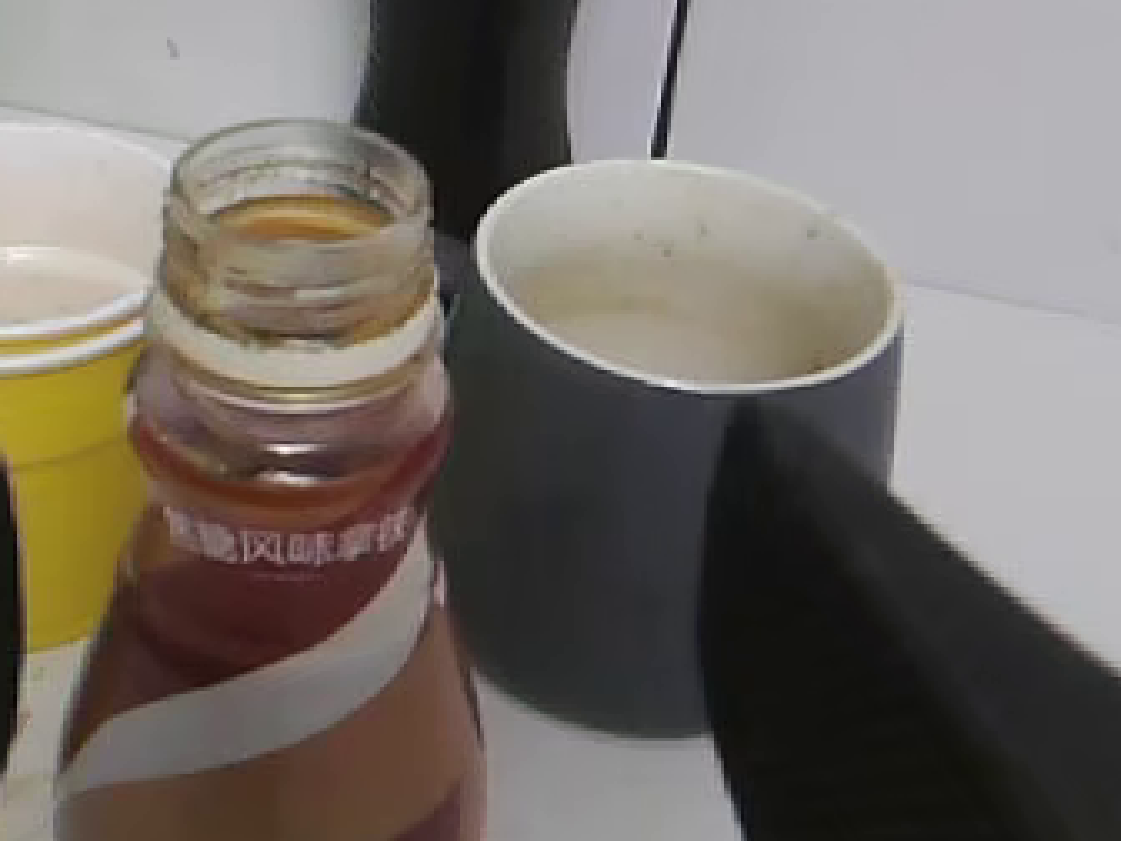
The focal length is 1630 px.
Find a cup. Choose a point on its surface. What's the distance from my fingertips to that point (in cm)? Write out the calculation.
Where the fingertips would meet: at (371, 549), depth ≈ 12.1 cm
Cup: at (642, 298), depth ≈ 33.7 cm
Ahead = object depth - fingertip depth = 33.7 - 12.1 = 21.6 cm
Right of the fingertips ≈ 5.4 cm
Down from the fingertips ≈ -0.6 cm
Straight-line distance = sqrt(ahead^2 + right^2 + down^2) = sqrt(21.6^2 + 5.4^2 + (-0.6)^2) = 22.3 cm
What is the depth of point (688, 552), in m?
0.28
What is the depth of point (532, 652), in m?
0.30
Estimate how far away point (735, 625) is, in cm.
11.3
